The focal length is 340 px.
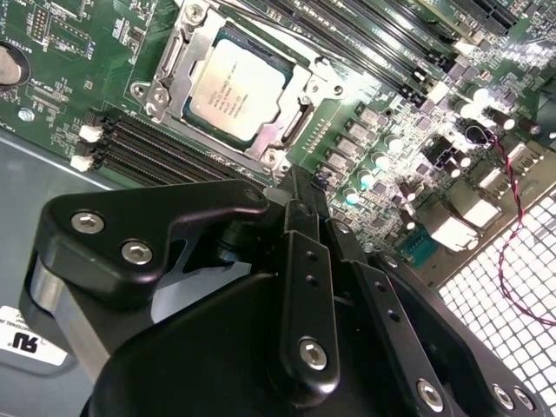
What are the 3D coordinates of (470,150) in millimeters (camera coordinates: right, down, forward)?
(116, -33, 203)

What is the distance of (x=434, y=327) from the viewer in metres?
0.096

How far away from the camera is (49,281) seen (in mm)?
69

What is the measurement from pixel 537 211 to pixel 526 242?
0.059ft

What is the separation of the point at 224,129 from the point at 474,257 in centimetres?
16.3

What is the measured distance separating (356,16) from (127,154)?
0.148 m

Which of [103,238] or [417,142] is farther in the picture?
[417,142]

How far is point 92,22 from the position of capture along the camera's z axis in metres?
0.171

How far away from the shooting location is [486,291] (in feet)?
0.604

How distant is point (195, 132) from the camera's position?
19.9 cm

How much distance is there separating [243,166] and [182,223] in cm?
12.9

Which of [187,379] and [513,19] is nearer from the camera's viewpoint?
[187,379]

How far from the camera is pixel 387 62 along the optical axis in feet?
0.583

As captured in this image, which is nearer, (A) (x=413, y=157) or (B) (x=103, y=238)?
(B) (x=103, y=238)

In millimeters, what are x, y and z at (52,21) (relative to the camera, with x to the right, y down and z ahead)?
(-113, -94, 172)

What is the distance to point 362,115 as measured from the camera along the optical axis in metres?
0.188

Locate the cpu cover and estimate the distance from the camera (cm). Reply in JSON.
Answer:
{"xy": [305, 121], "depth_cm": 18.9}

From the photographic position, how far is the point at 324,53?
176 mm
